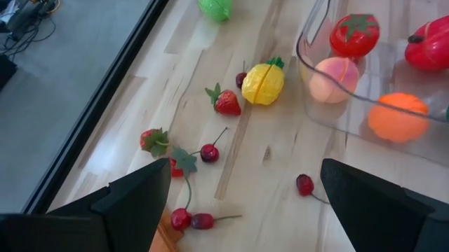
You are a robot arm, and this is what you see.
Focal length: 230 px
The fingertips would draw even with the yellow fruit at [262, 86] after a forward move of 7 inches.
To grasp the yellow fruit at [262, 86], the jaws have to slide right.
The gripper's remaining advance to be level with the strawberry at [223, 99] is 8 inches.
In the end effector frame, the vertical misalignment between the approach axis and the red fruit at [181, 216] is 5 inches down.
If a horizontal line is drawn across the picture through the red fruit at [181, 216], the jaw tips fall above it.
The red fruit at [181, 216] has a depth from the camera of 10 inches.
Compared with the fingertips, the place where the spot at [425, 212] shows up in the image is lower.
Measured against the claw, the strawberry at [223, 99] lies left.
